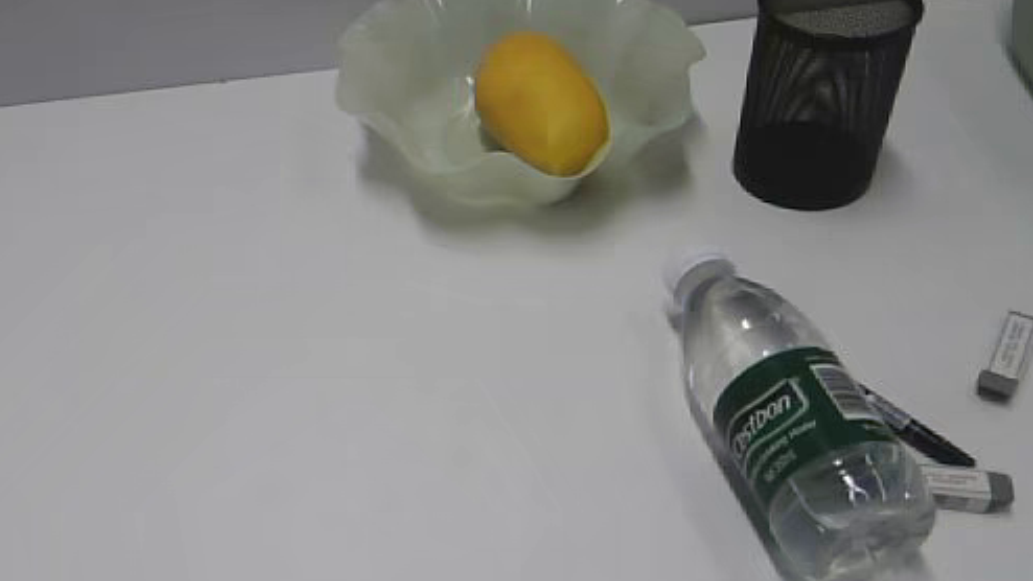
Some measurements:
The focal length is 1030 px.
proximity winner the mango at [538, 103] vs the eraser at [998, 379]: eraser
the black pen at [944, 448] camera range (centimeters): 44.9
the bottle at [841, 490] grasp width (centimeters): 5.5
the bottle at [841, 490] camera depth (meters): 0.381
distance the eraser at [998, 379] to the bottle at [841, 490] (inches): 5.7
